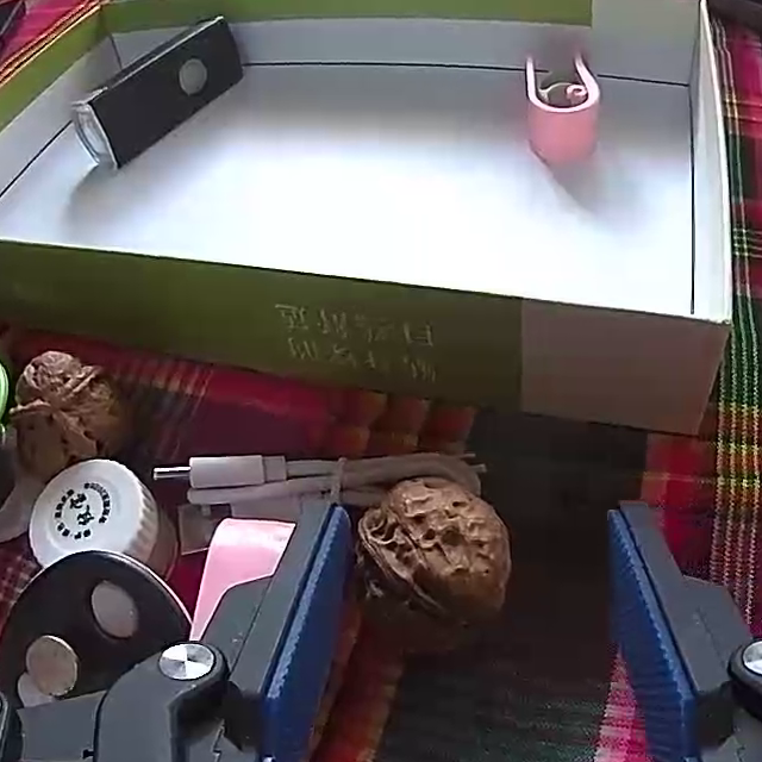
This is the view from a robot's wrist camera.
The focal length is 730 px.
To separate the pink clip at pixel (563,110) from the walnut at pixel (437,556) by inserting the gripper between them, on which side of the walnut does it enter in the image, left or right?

right

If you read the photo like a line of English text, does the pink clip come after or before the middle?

after

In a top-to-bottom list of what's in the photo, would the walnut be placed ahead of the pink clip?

no

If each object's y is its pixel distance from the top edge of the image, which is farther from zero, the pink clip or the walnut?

the walnut

